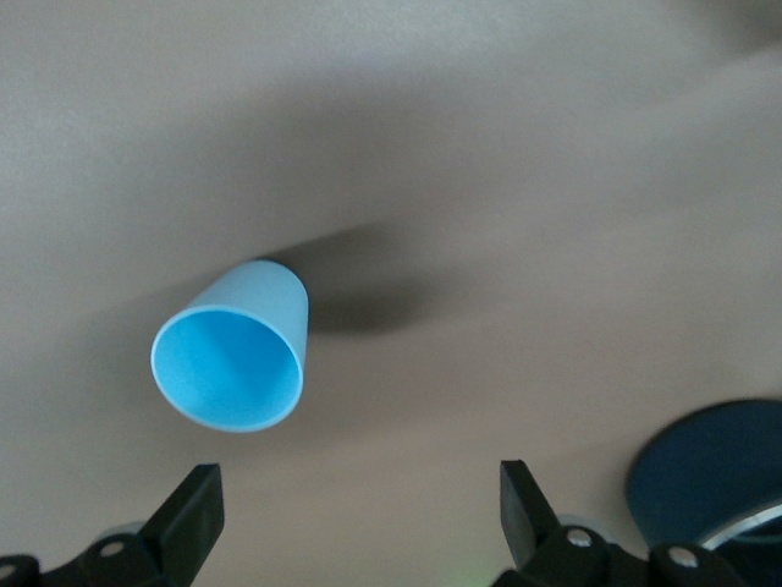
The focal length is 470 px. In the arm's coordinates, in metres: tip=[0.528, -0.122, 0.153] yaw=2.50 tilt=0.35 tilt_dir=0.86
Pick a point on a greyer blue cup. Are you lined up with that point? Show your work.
Greyer blue cup: at (226, 360)
Spot straight below the gripper: (380, 277)
Offset right in the image ≈ -0.094 m
Offset up in the image ≈ -0.039 m
Image right, in the arm's axes = (cos(yaw), sin(yaw)) = (cos(2.50), sin(2.50)) = (-0.801, 0.598)
Image up, in the arm's axes = (-sin(yaw), cos(yaw)) = (-0.598, -0.801)
Move = offset right × image right + offset up × image up = -0.094 × (-0.801, 0.598) + (-0.039) × (-0.598, -0.801) = (0.099, -0.025) m
New position = tip + move = (0.528, -0.122) + (0.099, -0.025) = (0.627, -0.147) m
Length of the move = √(0.099² + (-0.025)²) = 0.102 m
Lined up (within 0.02 m)? 0.102 ≥ 0.02, so no
